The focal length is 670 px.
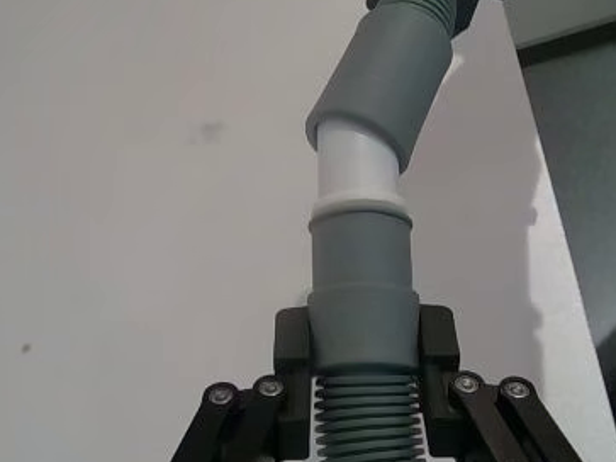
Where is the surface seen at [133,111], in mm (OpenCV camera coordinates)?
(-134, -92, 524)

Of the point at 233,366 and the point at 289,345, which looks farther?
the point at 233,366

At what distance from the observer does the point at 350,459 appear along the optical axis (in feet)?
0.510

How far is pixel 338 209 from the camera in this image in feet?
0.588

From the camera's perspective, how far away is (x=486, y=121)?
0.426 m

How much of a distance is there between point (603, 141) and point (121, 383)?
4.764ft

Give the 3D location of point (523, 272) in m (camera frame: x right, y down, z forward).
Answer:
(0.120, 0.023, 0.366)

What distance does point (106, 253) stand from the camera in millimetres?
447

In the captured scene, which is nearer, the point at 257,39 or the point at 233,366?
the point at 233,366

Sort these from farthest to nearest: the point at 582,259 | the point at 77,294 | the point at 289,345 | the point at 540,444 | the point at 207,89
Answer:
the point at 582,259 > the point at 207,89 > the point at 77,294 > the point at 289,345 > the point at 540,444

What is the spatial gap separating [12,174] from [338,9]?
280mm

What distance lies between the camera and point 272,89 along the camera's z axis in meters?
0.502

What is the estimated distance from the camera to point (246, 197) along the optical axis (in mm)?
450

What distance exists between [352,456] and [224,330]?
247mm

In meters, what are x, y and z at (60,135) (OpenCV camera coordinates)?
(-0.190, -0.074, 0.526)

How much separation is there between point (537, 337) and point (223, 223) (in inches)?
8.27

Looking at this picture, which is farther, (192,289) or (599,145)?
(599,145)

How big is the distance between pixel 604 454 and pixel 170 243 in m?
0.285

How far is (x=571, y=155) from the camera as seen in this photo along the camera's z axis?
1557 millimetres

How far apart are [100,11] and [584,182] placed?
4.011 feet

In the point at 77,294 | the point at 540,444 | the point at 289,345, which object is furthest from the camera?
the point at 77,294

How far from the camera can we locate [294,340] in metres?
0.169

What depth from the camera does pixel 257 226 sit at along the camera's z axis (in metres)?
0.435
